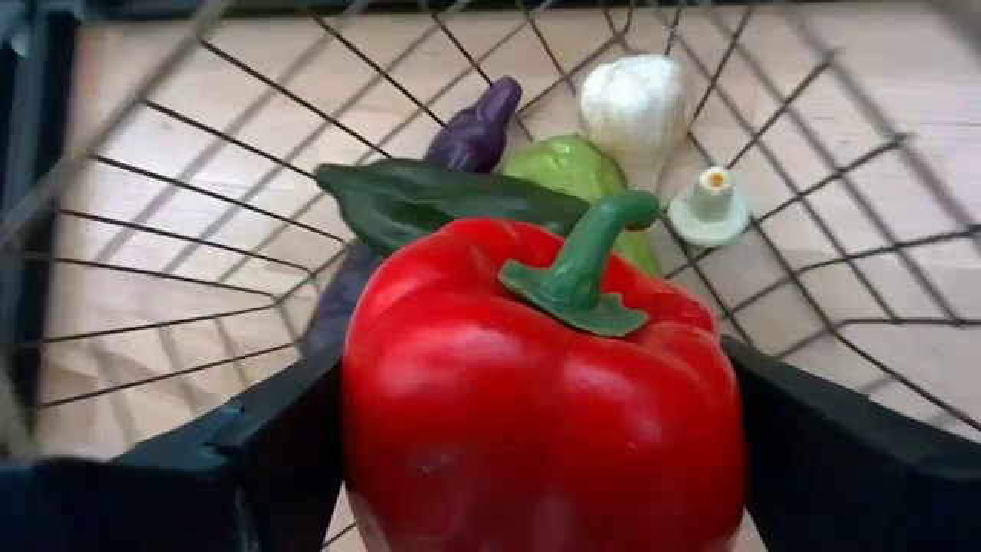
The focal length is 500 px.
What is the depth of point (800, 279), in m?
0.206
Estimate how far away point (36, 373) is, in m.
0.386
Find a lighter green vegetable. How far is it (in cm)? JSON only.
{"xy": [560, 163], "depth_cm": 20.4}
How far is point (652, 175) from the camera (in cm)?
21.2
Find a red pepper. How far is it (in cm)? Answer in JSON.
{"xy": [543, 413], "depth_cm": 7.0}
